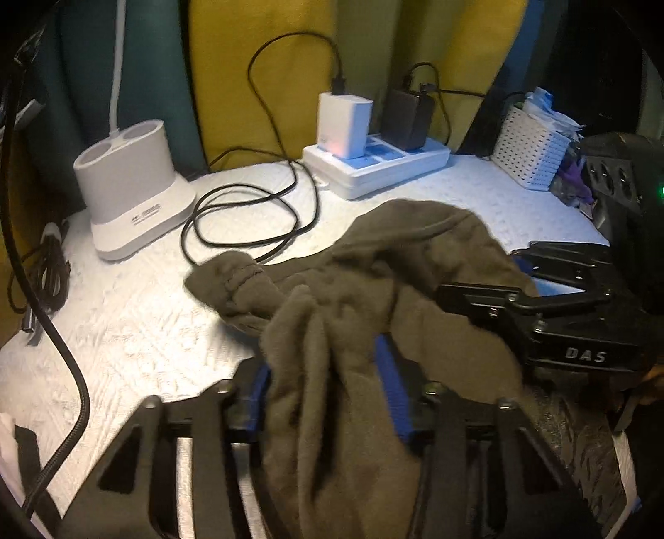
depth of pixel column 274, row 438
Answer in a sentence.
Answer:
The distance from the camera to pixel column 274, row 438 is 0.08 m.
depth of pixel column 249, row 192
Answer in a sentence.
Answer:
The distance from the camera to pixel column 249, row 192 is 0.21 m.
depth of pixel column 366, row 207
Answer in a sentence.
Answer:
The distance from the camera to pixel column 366, row 207 is 0.21 m.
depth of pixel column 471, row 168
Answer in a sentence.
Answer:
The distance from the camera to pixel column 471, row 168 is 0.31 m.
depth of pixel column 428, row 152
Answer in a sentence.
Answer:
The distance from the camera to pixel column 428, row 152 is 0.26 m.
